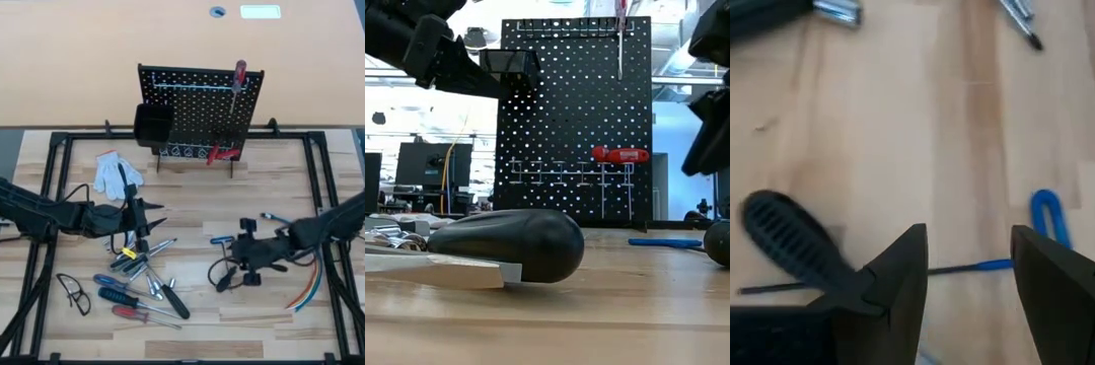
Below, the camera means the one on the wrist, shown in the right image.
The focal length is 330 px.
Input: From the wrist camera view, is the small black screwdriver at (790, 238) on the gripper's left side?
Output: Yes
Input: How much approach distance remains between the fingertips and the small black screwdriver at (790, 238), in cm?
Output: ~3.3cm
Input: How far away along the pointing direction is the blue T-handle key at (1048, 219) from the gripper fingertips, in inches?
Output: ~2.9in
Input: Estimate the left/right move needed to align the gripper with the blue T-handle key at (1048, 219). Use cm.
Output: 5.1cm to the right
